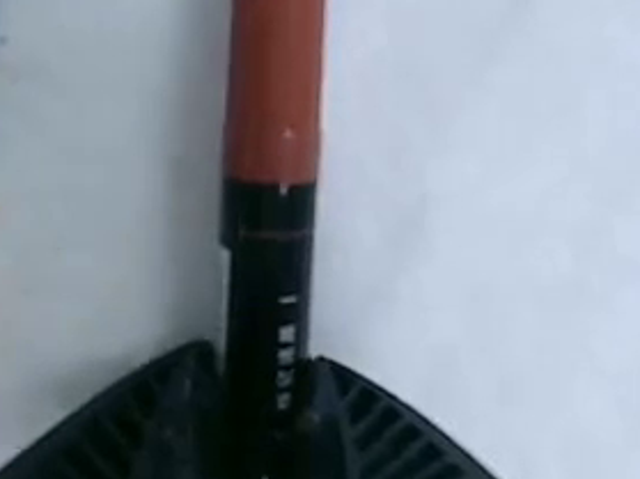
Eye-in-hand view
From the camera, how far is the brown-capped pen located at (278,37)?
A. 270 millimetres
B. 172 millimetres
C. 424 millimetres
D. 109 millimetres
D. 109 millimetres
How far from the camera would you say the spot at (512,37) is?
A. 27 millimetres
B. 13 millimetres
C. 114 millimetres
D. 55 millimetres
C. 114 millimetres
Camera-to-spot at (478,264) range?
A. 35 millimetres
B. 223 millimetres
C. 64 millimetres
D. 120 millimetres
D. 120 millimetres
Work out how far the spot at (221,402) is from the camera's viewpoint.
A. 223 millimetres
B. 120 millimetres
B. 120 millimetres
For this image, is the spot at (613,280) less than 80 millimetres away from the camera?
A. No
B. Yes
A. No
